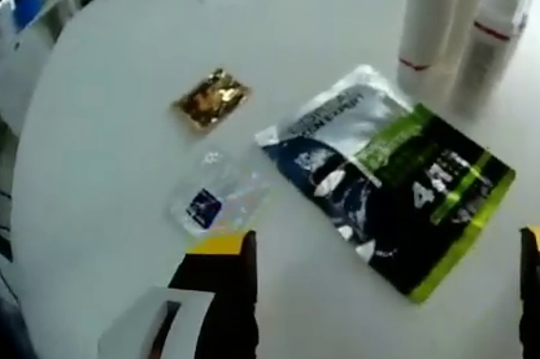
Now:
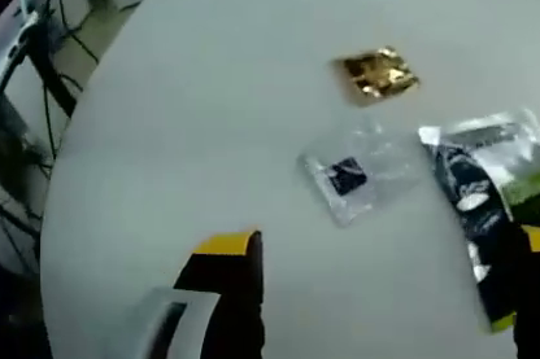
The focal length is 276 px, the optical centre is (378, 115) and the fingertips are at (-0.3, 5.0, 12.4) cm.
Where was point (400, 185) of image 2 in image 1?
[253, 197]
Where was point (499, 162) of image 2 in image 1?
[346, 133]
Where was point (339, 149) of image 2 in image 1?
[193, 186]
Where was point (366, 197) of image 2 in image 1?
[227, 221]
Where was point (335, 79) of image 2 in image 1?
[175, 122]
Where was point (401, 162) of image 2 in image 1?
[248, 174]
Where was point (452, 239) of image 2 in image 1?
[321, 228]
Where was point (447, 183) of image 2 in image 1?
[297, 176]
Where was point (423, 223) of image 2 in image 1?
[288, 224]
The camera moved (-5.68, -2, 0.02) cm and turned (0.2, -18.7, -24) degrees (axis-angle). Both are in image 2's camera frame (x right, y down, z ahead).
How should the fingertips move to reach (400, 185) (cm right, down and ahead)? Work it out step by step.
Same point in image 1: (253, 197)
Lens distortion: too large to triangulate
Depth by eye ~ 18.3 cm
Right of the camera ~ 1.5 cm
Down from the camera ~ 4.8 cm
Offset = (right, down, depth) - fingertips = (1.5, 4.8, 18.3) - (-0.3, 5.0, 12.4) = (1.8, -0.2, 5.9) cm
Between the fingers? no
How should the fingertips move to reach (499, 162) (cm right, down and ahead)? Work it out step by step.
Same point in image 1: (346, 133)
Lens distortion: too large to triangulate
Depth by eye ~ 19.8 cm
Right of the camera ~ 9.4 cm
Down from the camera ~ 3.7 cm
Offset = (right, down, depth) - fingertips = (9.4, 3.7, 19.8) - (-0.3, 5.0, 12.4) = (9.7, -1.3, 7.4) cm
Between the fingers? no
